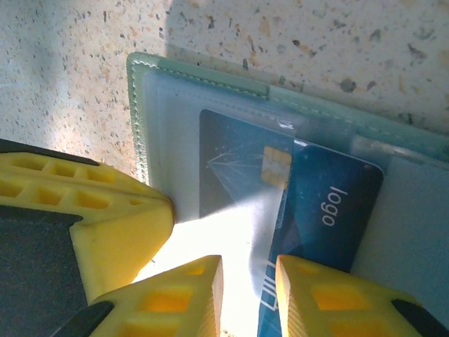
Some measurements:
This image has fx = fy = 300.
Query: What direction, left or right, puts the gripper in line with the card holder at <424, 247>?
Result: I'd say right.
